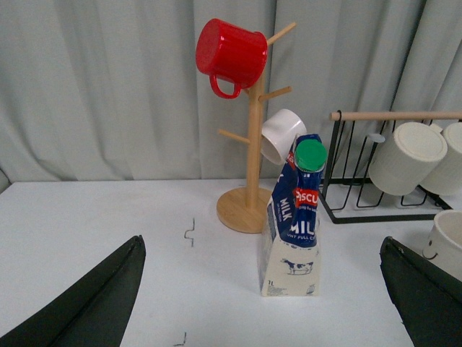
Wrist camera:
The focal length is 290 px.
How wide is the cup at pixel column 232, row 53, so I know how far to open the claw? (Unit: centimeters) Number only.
8.8
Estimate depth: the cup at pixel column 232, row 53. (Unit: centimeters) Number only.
33.7
